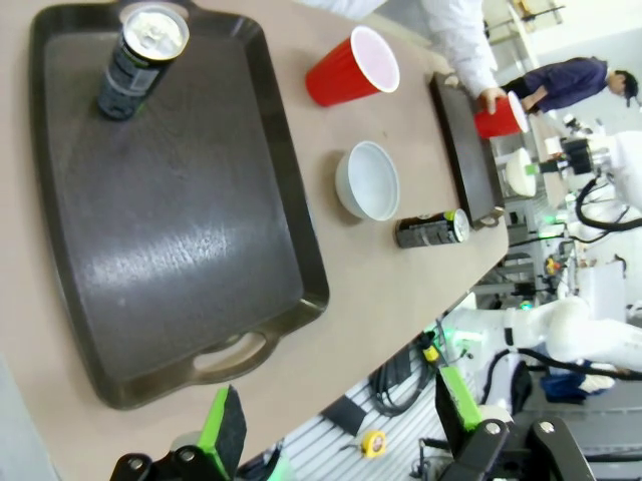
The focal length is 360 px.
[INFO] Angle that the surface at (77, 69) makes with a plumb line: 89 degrees
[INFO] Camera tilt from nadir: 45 degrees
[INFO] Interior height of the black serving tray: 21 millimeters
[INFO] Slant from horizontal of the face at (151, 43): 3 degrees
